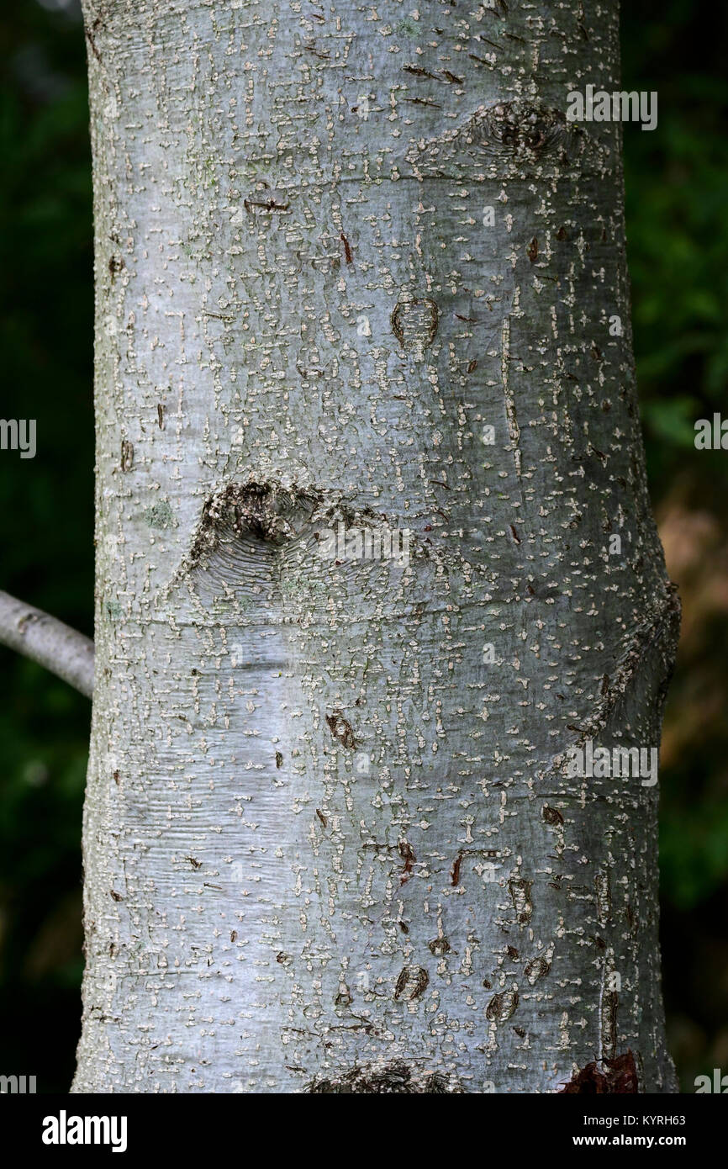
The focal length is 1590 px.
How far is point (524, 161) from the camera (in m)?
0.782
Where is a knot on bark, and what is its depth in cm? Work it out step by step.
Location: (498, 140)
Edges: (407, 156), (580, 129)
Span in pixels = sqrt((580 - 407)^2 + (156 - 129)^2) = 175 px
Actual span ≈ 8.5 cm
Depth = focal length * actual span / span in pixels = 1590 * 8.5 / 175 = 77.2 cm
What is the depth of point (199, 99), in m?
0.779
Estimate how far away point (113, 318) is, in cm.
81.9
